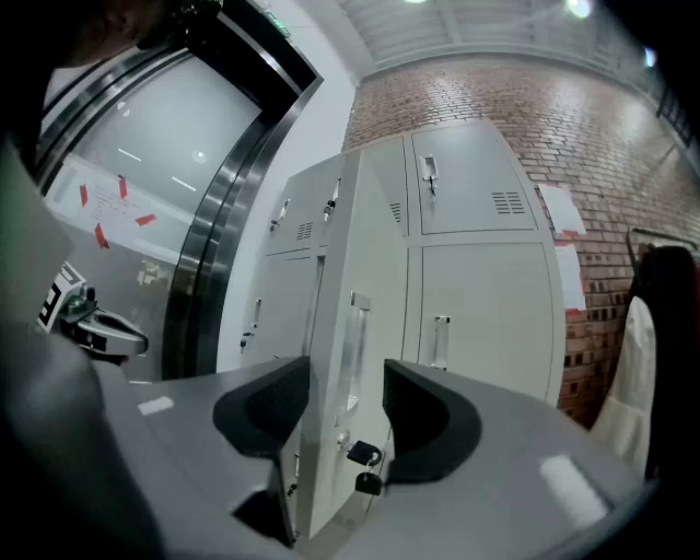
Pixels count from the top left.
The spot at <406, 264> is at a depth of 33.7 centimetres.
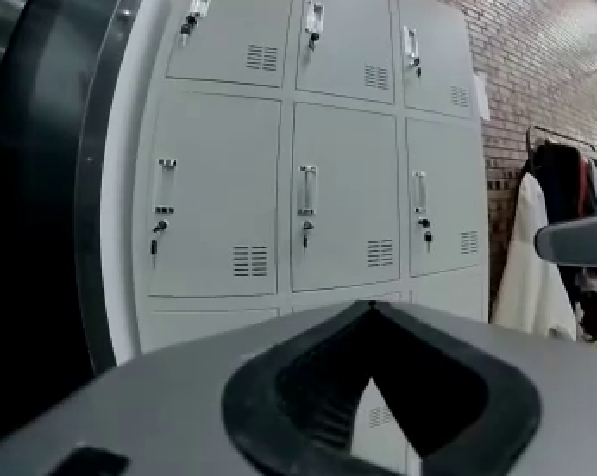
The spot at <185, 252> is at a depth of 53.1 centimetres.
